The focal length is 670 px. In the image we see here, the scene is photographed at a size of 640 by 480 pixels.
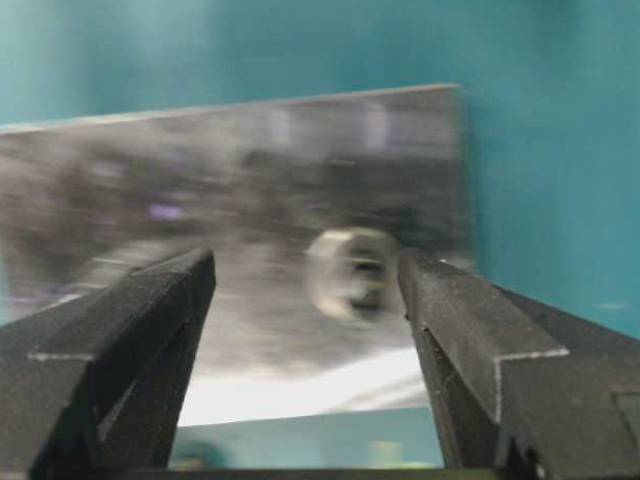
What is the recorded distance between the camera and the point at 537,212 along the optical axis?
0.232 metres

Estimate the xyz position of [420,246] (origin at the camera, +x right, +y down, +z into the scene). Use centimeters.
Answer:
(3.1, 0.2, 20.9)

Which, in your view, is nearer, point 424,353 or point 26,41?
point 424,353

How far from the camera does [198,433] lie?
247 millimetres

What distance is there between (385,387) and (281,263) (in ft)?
0.173

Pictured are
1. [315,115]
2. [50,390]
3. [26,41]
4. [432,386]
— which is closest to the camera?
[50,390]

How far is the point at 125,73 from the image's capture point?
0.745ft

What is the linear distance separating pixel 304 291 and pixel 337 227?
23 mm

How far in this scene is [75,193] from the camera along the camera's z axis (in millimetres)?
208

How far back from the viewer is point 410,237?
20.9 centimetres

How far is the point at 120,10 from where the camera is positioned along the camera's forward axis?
8.81 inches

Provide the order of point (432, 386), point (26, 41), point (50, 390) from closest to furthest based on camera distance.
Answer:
point (50, 390) → point (432, 386) → point (26, 41)

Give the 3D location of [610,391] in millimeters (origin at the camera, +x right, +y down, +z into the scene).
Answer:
(35, 18, 80)

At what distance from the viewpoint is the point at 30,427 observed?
0.256 ft

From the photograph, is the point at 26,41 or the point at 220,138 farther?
the point at 26,41

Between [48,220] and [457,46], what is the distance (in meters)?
0.144

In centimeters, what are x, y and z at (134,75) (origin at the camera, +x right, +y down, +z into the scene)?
(-6.3, -5.5, 22.7)

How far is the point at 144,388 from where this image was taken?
0.407 feet

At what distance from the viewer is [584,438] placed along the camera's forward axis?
0.077 m

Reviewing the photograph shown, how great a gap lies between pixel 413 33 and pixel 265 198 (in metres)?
0.075

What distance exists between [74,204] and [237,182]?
0.052 metres

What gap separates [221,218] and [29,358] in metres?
0.122
